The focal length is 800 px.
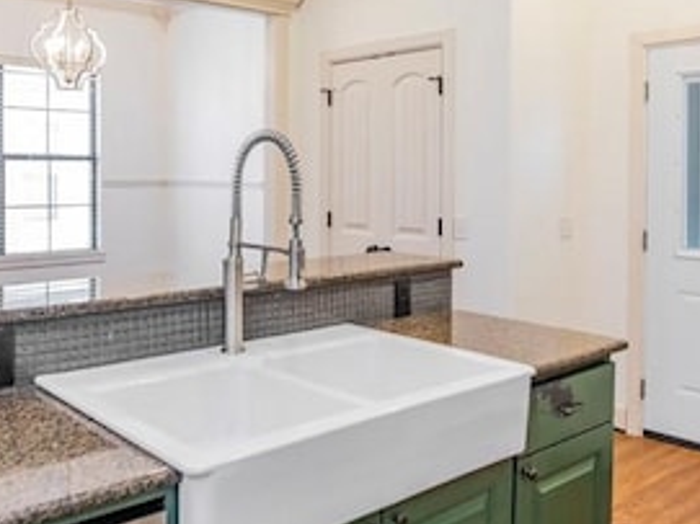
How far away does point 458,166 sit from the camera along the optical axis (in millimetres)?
4031

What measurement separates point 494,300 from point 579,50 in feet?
4.72

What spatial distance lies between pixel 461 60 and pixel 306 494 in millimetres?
2948

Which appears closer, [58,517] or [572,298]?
[58,517]

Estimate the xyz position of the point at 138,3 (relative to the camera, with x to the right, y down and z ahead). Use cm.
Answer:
(-181, -222, 667)

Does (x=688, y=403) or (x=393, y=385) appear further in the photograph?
(x=688, y=403)

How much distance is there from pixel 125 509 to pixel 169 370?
1.87 feet

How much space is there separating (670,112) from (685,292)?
0.91 metres

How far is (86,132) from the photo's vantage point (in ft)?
21.8

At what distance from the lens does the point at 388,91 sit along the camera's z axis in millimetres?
4402

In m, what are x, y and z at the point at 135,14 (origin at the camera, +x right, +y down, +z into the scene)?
(-1.84, -2.14, 6.69)

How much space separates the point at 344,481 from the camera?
5.06 feet

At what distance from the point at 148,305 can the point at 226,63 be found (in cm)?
460

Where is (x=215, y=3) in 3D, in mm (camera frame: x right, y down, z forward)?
(-792, -1528, 4587)

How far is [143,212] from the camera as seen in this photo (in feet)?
22.8

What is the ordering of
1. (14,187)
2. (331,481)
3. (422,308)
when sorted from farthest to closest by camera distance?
(14,187) > (422,308) > (331,481)

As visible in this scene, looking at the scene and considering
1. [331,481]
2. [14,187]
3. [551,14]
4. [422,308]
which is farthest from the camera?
[14,187]

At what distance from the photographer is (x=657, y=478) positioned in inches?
145

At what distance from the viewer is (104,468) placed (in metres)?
1.37

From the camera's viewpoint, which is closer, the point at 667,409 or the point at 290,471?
the point at 290,471

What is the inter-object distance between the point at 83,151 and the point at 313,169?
2.65 meters

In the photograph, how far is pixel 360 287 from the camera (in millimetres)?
2543

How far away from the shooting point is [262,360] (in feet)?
6.68
